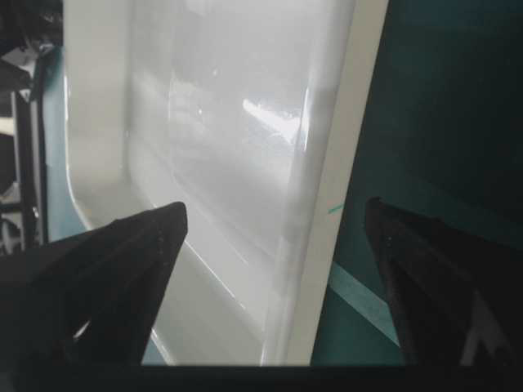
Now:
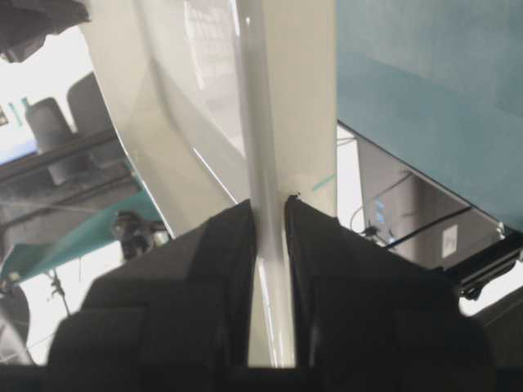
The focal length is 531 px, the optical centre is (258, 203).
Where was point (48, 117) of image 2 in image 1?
out of view
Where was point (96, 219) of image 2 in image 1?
out of view
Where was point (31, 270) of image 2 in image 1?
out of view
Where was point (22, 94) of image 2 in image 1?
out of view
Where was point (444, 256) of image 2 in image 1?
out of view
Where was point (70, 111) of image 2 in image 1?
out of view
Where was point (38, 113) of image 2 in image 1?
out of view
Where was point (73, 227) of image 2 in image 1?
out of view
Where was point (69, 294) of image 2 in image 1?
out of view
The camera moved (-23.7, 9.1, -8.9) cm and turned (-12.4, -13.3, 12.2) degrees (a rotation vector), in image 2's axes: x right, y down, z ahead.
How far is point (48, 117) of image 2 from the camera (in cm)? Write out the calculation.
Match in image 1: out of view, so can't triangulate
Estimated depth ≈ 199.4 cm
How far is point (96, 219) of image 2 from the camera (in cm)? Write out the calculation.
Match in image 1: out of view, so can't triangulate
Estimated depth ≈ 273.3 cm
